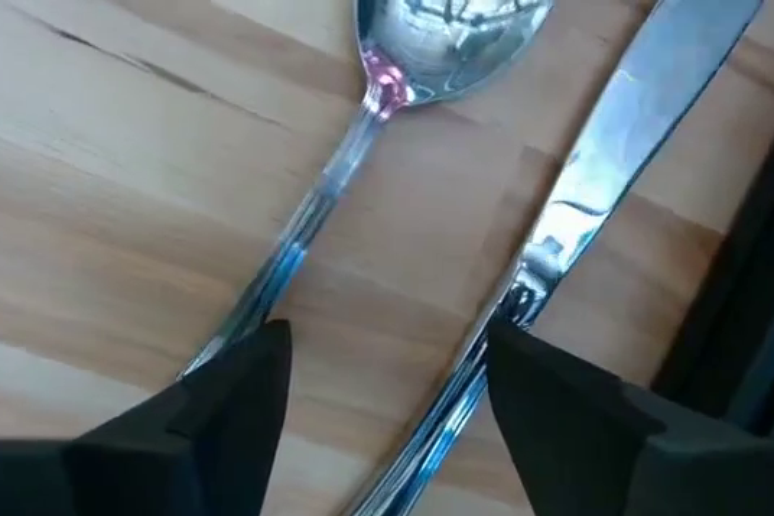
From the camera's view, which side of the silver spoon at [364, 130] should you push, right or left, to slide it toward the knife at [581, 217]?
left

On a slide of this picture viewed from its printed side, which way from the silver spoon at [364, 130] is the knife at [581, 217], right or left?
right

